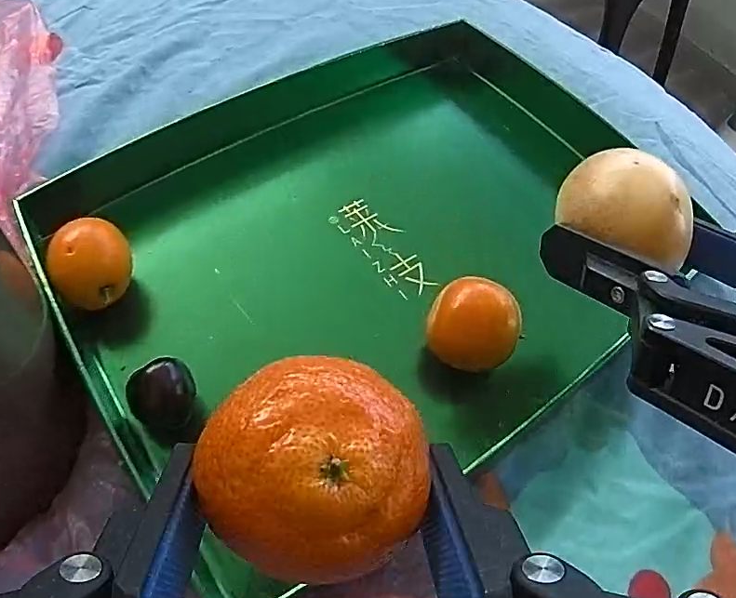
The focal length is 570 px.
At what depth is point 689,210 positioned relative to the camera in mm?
170

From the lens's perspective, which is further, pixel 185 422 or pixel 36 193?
pixel 36 193

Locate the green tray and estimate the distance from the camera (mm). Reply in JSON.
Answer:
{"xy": [305, 130], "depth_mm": 314}

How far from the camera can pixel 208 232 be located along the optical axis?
0.270 m

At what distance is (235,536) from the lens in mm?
91

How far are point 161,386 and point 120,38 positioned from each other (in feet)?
0.976

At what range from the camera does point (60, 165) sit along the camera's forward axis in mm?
281

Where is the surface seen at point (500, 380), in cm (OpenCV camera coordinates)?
(5.8, 3.5, 24.2)

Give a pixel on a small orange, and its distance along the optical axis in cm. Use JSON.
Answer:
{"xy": [88, 262], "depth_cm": 21.8}

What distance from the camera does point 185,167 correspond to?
11.46 inches

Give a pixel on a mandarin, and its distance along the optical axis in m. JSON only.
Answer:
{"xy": [312, 467], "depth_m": 0.089}

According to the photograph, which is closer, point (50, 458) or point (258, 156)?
point (50, 458)

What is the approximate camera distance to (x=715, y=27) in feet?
4.111

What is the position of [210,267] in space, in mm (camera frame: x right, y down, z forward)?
(-73, -15, 259)

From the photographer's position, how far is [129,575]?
0.069m

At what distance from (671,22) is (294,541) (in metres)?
1.452

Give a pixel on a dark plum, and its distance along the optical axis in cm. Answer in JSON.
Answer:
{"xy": [163, 392], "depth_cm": 20.0}

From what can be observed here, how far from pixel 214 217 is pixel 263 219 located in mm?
25

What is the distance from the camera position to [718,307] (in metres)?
0.128

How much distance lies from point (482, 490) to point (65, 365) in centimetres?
17.4
